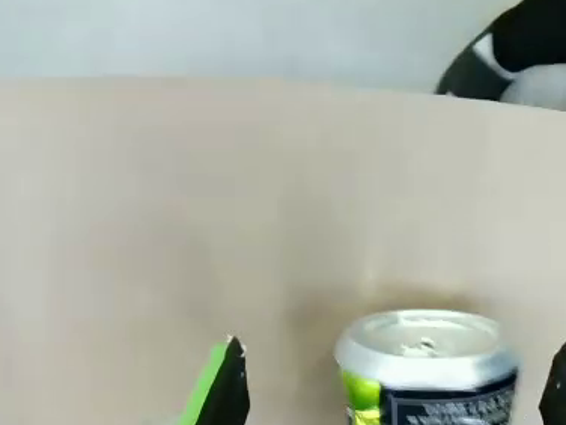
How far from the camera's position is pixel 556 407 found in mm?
119

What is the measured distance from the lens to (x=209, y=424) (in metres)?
0.111

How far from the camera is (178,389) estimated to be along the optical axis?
0.178 meters

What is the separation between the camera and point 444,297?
18.6 cm
